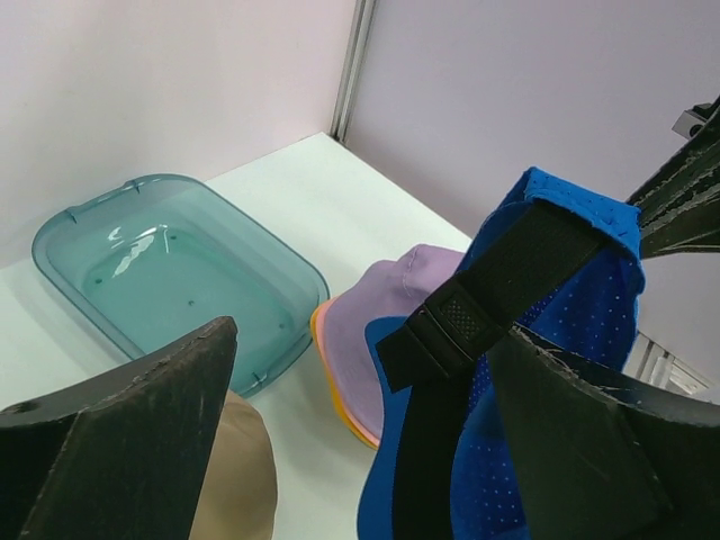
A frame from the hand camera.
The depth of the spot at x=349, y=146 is one hundred two centimetres.
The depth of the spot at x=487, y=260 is thirteen centimetres.
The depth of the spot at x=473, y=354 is thirteen centimetres.
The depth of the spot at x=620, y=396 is eight centimetres.
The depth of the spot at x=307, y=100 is eighty-seven centimetres.
